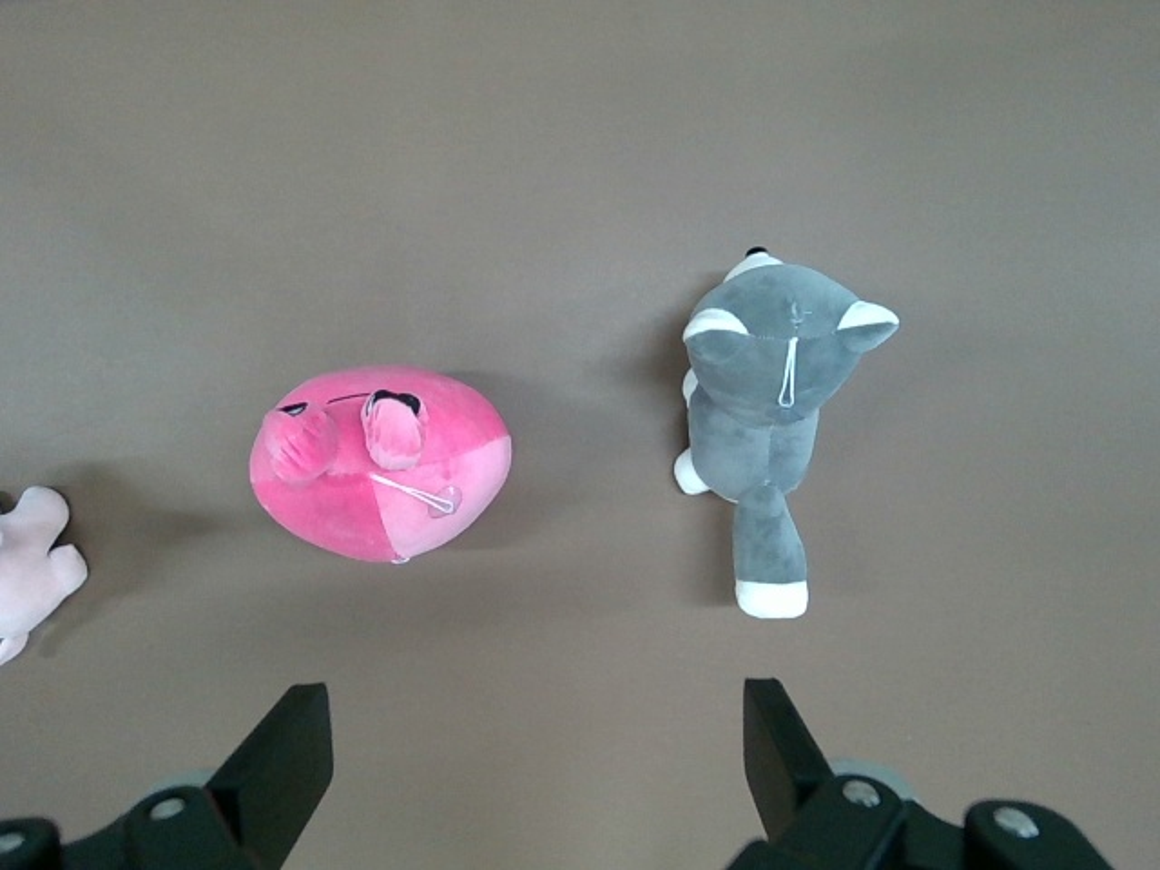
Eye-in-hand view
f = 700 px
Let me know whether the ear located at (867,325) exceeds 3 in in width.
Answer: no
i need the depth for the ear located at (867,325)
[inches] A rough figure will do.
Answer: 18 in
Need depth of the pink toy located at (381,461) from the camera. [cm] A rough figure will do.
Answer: 43 cm
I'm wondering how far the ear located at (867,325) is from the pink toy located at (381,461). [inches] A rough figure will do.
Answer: 13 in
